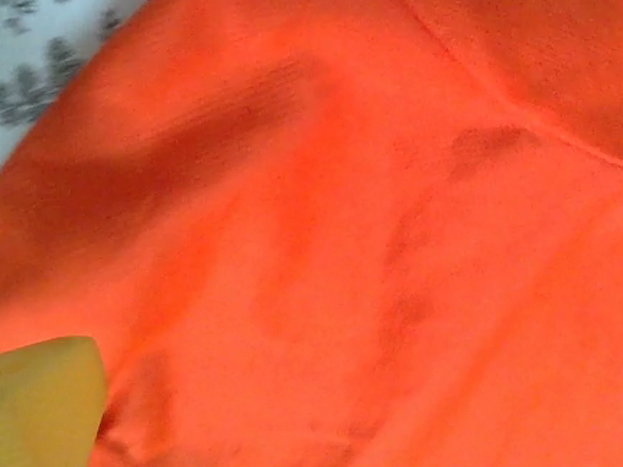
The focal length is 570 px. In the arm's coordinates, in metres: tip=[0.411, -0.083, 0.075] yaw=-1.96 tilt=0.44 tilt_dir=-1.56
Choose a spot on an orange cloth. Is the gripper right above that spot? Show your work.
Orange cloth: at (375, 203)
Spot straight below the gripper: (281, 231)
Offset right in the picture ≈ 0.026 m
Offset up in the picture ≈ 0.004 m
Picture right, in the arm's axes = (cos(yaw), sin(yaw)) = (cos(-1.96), sin(-1.96)) = (-0.379, -0.925)
Picture up, in the arm's axes = (-sin(yaw), cos(yaw)) = (0.925, -0.379)
Move = offset right * picture right + offset up * picture up = 0.026 * (-0.379, -0.925) + 0.004 * (0.925, -0.379) = (-0.006, -0.026) m
Goal = tip + move = (0.411, -0.083) + (-0.006, -0.026) = (0.405, -0.109) m
Length of the move = sqrt((-0.006)^2 + (-0.026)^2) = 0.027 m
Lined up (within 0.02 m)? 0.027 >= 0.02, so no
